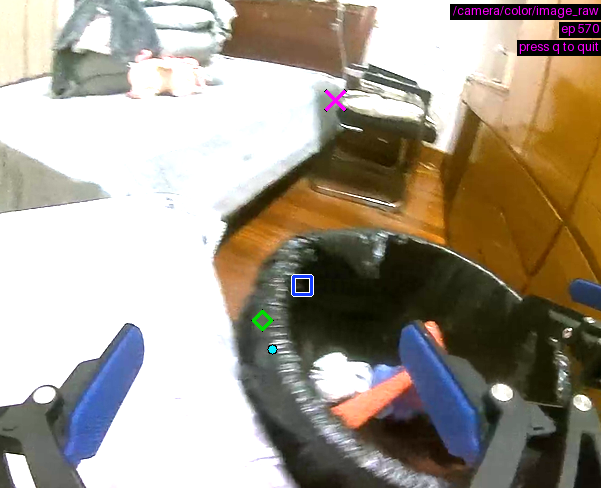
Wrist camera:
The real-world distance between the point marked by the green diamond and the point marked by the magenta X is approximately 1819 millimeters.
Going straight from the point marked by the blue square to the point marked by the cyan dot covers 90 millimeters.
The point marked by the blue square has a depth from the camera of 307 millimeters.
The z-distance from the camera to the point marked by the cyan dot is 228 millimeters.
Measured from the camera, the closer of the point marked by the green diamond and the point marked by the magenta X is the point marked by the green diamond.
